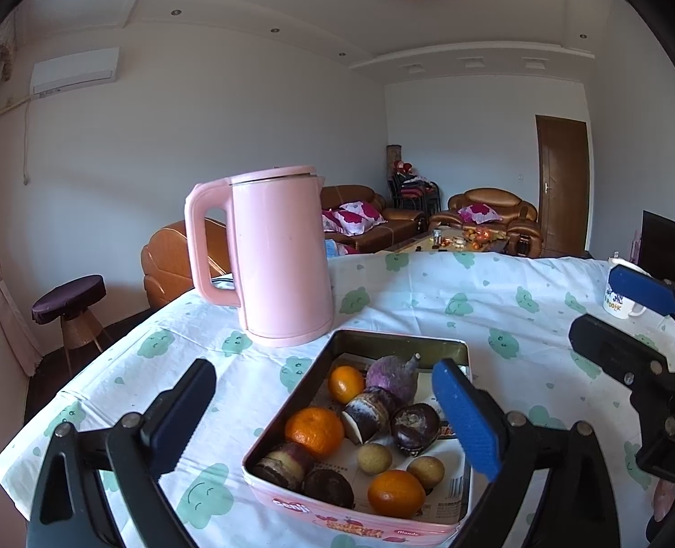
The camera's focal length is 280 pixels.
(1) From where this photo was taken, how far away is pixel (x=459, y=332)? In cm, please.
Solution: Looks like 35.5 cm.
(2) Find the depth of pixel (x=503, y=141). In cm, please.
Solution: Somewhere near 330.4 cm.
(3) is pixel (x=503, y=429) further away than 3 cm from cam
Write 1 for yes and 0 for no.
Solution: 1
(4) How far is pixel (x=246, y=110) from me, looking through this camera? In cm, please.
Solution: I'd say 237.5 cm.
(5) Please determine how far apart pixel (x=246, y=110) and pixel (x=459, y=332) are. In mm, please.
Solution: About 2904 mm, straight-line.
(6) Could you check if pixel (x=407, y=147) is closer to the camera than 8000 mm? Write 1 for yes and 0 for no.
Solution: 1
